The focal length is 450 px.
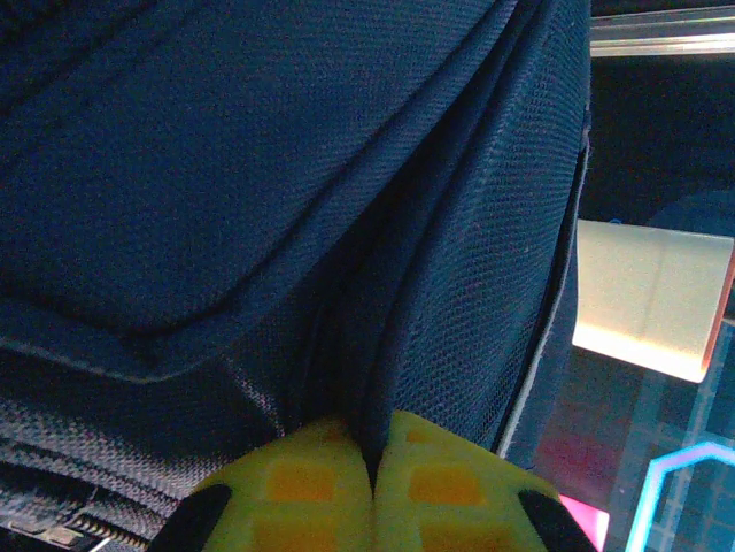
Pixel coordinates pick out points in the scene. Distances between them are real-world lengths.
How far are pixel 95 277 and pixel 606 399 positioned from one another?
669 millimetres

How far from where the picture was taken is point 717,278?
379 millimetres

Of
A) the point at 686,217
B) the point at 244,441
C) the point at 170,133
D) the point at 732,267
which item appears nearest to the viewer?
the point at 170,133

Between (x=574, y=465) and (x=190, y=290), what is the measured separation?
682mm

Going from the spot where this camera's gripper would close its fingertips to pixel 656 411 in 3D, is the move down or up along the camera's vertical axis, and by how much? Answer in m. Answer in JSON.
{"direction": "down", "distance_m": 0.140}

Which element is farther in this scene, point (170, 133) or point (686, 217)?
point (686, 217)

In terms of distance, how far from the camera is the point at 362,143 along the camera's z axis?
76mm

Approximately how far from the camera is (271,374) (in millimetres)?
79

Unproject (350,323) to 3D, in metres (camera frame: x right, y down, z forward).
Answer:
(-0.003, 0.009, 0.079)

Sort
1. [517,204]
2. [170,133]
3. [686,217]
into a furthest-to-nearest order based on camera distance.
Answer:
[686,217] > [517,204] > [170,133]

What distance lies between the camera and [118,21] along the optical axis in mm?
52

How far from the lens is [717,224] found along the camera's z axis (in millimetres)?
550

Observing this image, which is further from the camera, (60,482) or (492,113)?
(492,113)

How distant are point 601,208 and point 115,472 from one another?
674 millimetres

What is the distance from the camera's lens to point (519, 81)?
0.091 meters

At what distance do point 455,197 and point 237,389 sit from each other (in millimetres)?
51

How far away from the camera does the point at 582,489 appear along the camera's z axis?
604 mm

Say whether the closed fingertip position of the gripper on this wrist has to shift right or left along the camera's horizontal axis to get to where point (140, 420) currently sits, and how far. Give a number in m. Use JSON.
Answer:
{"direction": "left", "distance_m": 0.035}

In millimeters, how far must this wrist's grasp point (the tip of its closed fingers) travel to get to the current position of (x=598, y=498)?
645

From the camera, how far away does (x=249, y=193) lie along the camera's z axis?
0.065 m

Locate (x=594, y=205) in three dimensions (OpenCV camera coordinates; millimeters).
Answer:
(319, -98, 624)

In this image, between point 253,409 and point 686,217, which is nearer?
point 253,409

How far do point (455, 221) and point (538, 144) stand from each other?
0.039 m

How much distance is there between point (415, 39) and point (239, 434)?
0.074 m

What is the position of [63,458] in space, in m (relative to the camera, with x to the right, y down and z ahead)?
(-0.042, 0.025, 0.061)

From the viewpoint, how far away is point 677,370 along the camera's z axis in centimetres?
39.1

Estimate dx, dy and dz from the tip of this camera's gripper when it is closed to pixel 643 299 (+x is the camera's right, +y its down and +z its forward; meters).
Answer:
(0.249, -0.012, 0.309)
